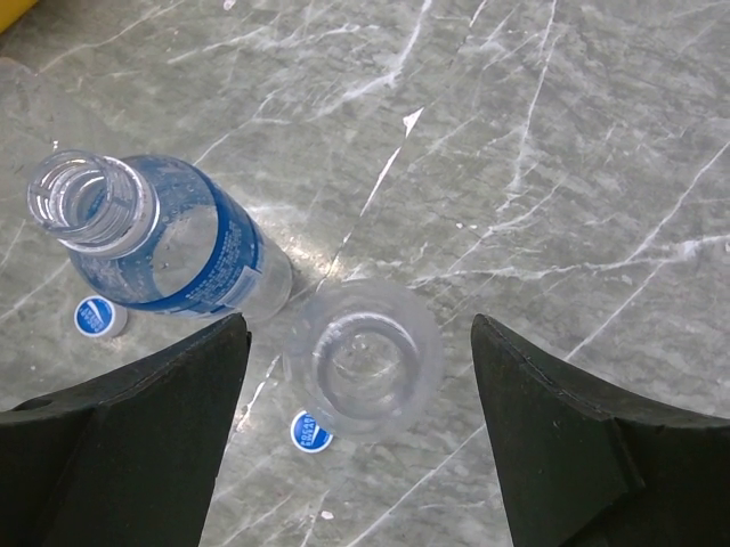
Prompt: A robot must accept the correct claim about distance to the camera. Which does it accept: the blue cap at pixel 310,438 is nearer or the blue-labelled bottle at pixel 153,234 is nearer?
Response: The blue-labelled bottle is nearer

Prompt: Measuring horizontal pixel position from the image's left edge, is the blue cap at pixel 310,438 farther from that edge than the blue-labelled bottle at pixel 153,234?
Response: Yes

Prompt: Suppose scene points in front of the lens get negative z values. Which object's z is the maximum of the two, the blue-labelled bottle at pixel 153,234 or the blue cap at pixel 310,438?
Response: The blue-labelled bottle

Prompt: If a printer prints this photo starting from its top edge, which of the blue-labelled bottle at pixel 153,234 or the blue cap at pixel 310,438 gets printed first?
Response: The blue-labelled bottle

Prompt: On which side should I place a label so it stays clear of the blue-labelled bottle at pixel 153,234, right or left?
Response: Right

